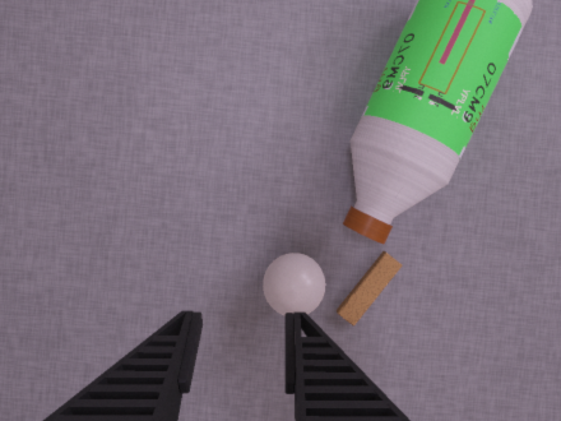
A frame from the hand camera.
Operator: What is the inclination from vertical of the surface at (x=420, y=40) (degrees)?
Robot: 42
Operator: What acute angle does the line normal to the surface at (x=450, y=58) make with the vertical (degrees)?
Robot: 11
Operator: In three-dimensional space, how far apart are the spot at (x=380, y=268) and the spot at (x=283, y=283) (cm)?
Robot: 7.7
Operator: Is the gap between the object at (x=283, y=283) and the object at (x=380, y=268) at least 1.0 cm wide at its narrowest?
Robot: yep
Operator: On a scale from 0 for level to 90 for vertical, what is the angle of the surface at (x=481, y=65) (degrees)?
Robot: 21
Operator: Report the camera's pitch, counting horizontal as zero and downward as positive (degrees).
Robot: 84
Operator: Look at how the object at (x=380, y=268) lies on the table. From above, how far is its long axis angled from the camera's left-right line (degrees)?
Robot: 52
